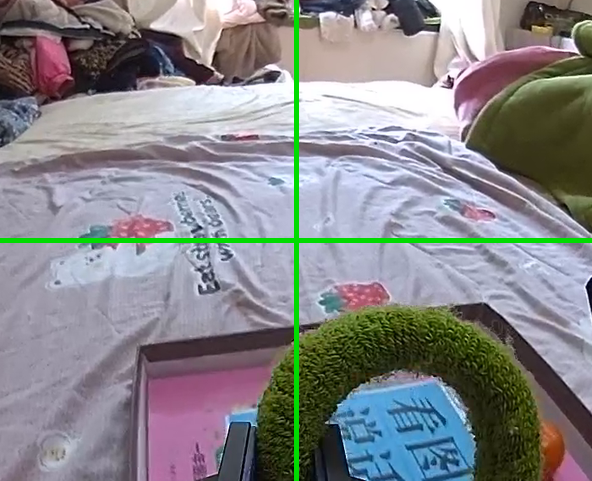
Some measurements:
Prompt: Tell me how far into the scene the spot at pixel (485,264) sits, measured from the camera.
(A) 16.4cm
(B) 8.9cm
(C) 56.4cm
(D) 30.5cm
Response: C

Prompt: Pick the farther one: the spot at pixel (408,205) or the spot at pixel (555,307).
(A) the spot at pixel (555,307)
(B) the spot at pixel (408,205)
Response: B

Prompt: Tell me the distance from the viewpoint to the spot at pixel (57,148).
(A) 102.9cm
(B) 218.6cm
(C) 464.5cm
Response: A

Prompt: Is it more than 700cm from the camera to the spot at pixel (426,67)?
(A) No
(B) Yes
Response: A

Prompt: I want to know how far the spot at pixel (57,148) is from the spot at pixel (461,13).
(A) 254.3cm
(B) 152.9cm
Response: A

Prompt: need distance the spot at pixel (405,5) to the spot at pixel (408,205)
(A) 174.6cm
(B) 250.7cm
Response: B

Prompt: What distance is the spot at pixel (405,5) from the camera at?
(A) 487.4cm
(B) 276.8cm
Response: B

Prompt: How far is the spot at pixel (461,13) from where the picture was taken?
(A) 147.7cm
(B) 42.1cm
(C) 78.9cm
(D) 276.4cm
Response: D

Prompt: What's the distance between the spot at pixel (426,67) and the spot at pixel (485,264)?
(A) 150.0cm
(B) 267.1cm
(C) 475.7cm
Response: B

